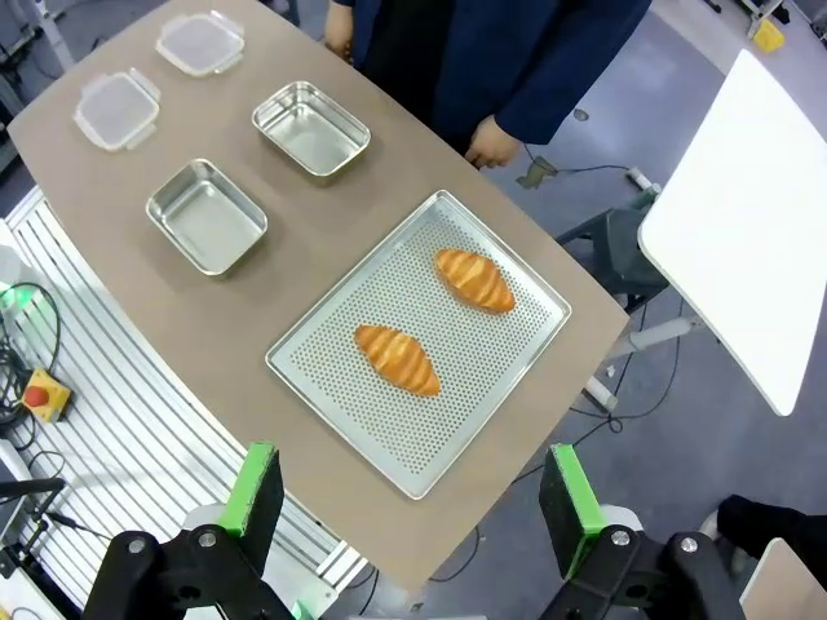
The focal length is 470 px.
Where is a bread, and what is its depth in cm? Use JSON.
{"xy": [394, 354], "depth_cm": 65.1}
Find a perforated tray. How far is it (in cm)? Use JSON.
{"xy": [411, 435], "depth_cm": 67.3}
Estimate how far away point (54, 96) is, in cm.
69.2
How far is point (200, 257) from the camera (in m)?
0.68
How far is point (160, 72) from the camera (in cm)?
74.3
